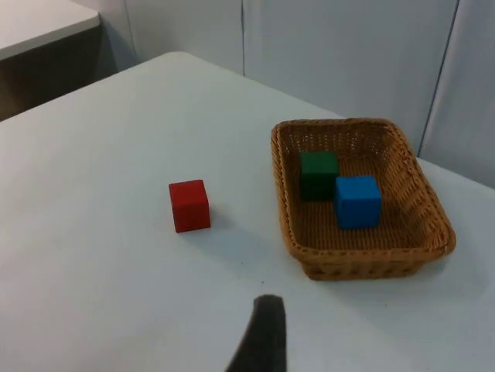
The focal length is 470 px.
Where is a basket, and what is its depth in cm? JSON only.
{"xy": [363, 260], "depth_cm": 51.8}
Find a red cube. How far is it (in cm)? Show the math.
Pixel: (189, 205)
Opposite edges: (186, 181), (194, 230)
Size in pixels = sqrt((194 - 186)^2 + (230 - 181)^2) = 50 px
True size: about 6.7 cm
Depth = focal length * true size / size in pixels = 470 * 6.7 / 50 = 63.0 cm
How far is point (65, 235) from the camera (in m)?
0.65
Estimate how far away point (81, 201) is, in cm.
69.9
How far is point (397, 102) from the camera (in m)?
0.78
